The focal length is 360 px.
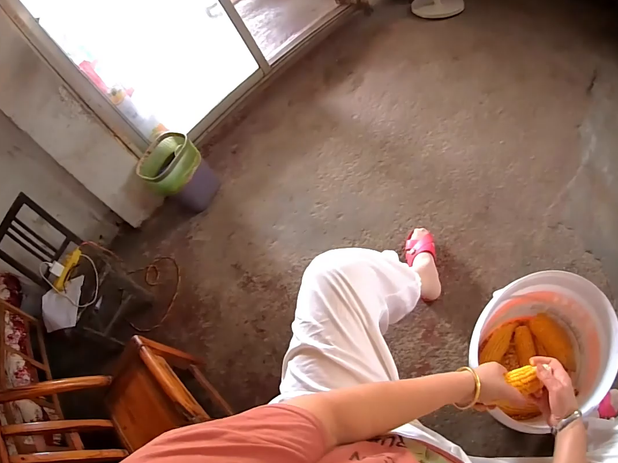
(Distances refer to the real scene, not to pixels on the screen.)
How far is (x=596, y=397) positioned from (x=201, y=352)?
47.51 inches

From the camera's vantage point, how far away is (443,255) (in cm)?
105.7

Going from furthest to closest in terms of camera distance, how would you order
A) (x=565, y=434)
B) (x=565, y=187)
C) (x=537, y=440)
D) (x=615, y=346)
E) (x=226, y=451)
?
(x=565, y=187) > (x=537, y=440) > (x=615, y=346) > (x=565, y=434) > (x=226, y=451)

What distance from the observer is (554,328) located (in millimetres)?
696

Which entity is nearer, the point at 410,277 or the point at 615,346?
the point at 615,346

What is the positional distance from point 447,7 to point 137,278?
2.223 m

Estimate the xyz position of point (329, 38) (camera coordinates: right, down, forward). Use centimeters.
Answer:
(12.0, -111.6, 184.3)

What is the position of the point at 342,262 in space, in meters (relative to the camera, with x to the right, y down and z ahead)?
(0.062, 0.056, 0.649)

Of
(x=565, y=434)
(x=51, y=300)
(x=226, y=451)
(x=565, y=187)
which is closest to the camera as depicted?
(x=226, y=451)

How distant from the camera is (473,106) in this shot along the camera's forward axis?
1287 mm

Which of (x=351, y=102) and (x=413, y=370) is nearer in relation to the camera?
(x=413, y=370)

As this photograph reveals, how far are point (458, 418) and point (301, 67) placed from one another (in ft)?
5.706

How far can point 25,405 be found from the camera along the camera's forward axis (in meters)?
0.790

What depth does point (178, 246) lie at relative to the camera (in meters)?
1.533

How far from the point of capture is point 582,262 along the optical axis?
2.818 ft

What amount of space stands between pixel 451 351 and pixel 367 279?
0.438m

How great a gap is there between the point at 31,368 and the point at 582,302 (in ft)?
5.553

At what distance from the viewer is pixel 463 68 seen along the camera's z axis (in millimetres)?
1411

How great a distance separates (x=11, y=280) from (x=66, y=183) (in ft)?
1.922

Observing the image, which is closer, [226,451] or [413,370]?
[226,451]

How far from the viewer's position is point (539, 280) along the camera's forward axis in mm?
594

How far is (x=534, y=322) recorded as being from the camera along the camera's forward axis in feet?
2.401

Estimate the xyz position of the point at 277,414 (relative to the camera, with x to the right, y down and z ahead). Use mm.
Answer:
(-32, 184, 323)
